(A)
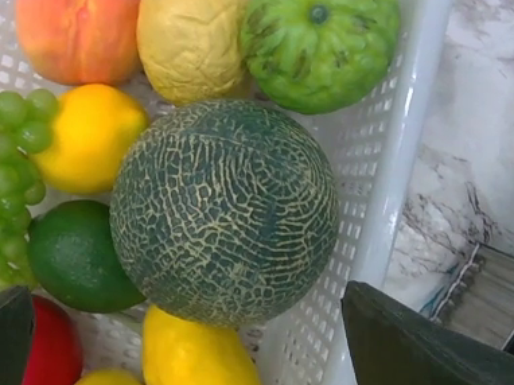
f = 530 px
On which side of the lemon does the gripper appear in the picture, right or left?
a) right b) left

a

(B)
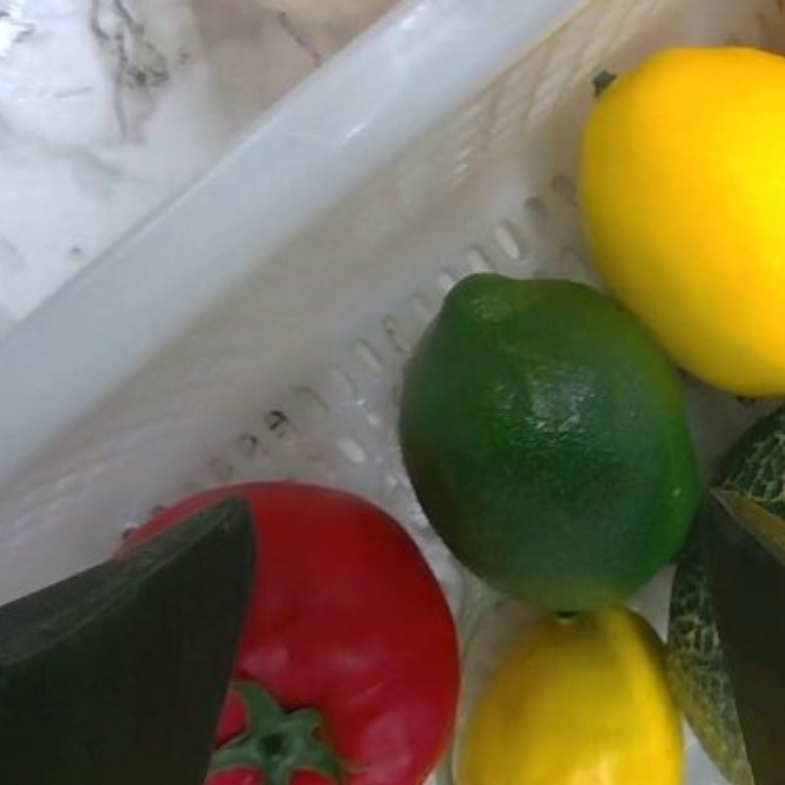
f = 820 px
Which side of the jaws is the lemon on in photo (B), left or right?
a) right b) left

a

